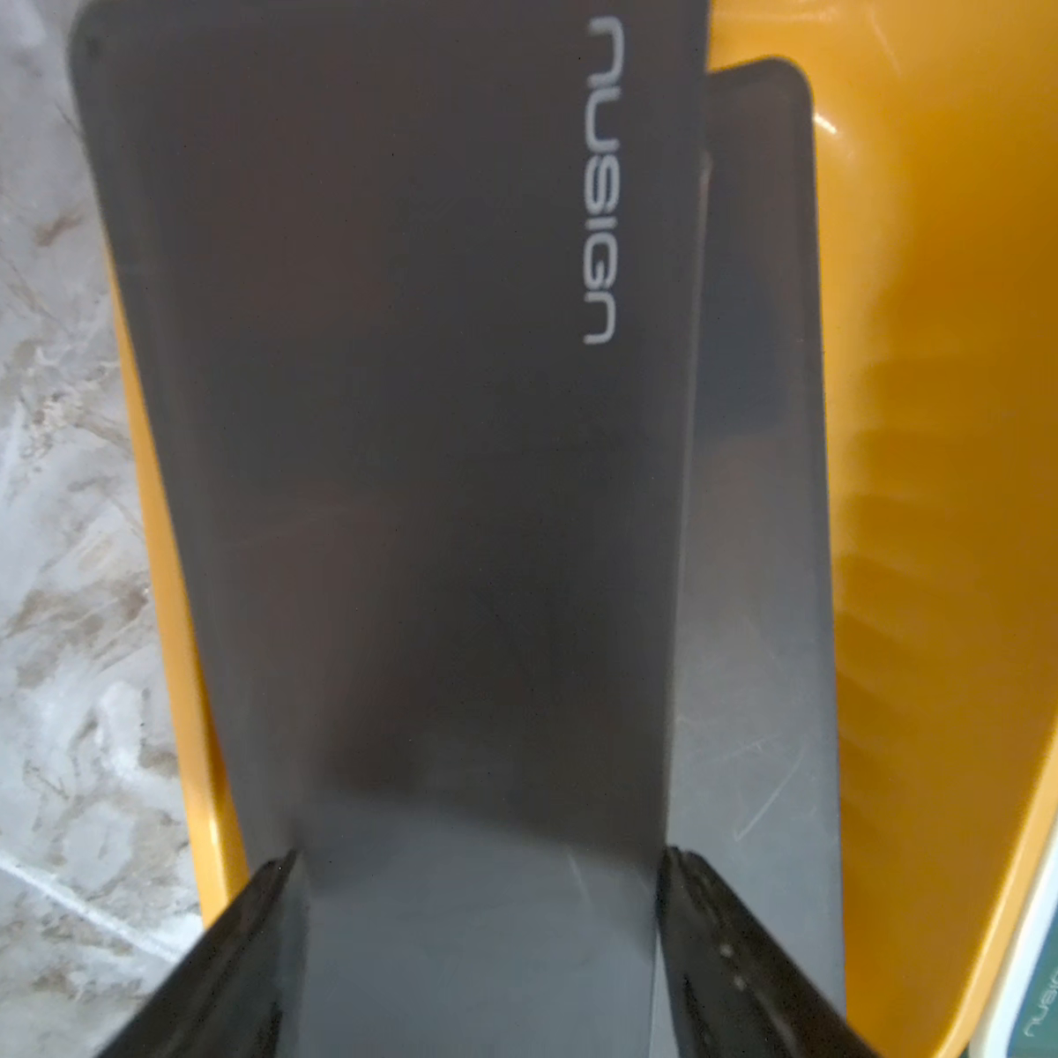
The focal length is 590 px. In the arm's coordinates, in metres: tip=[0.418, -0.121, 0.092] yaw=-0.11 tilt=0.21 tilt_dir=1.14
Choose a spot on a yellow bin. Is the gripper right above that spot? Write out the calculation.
Yellow bin: pixel (1049, 141)
Spot straight below the gripper: (466, 663)
Error right in the picture ≈ 0.099 m
Error up in the picture ≈ 0.108 m
Picture right, in the arm's axes = (cos(yaw), sin(yaw)) = (cos(-0.11), sin(-0.11)) = (0.994, -0.110)
Picture up, in the arm's axes = (-sin(yaw), cos(yaw)) = (0.110, 0.994)
Move = error right × picture right + error up × picture up = 0.099 × (0.994, -0.110) + 0.108 × (0.110, 0.994) = (0.110, 0.096) m
Goal = tip + move = (0.418, -0.121) + (0.110, 0.096) = (0.528, -0.025) m
Distance to move = √(0.110² + 0.096²) = 0.146 m
Lined up (within 0.02 m)? 0.146 ≥ 0.02, so no
